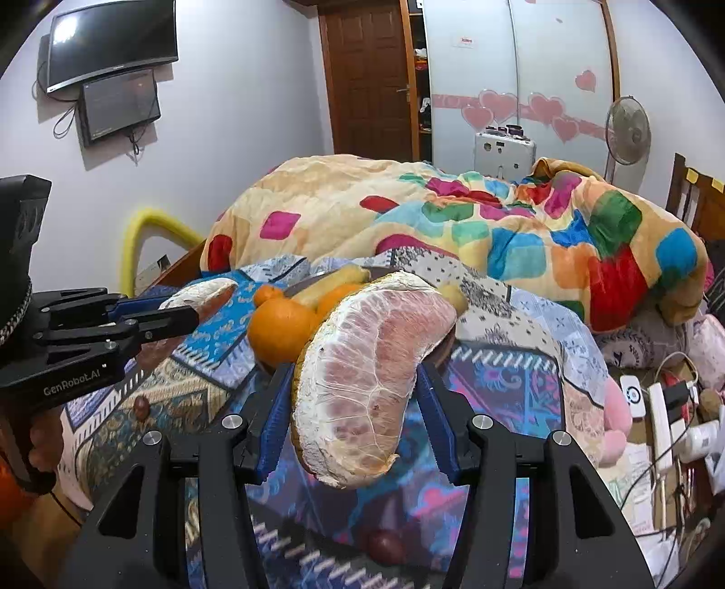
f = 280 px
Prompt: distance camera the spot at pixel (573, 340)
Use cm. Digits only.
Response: 35.3

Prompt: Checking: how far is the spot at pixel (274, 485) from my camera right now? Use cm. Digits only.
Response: 15.8

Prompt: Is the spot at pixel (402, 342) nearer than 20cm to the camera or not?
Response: Yes

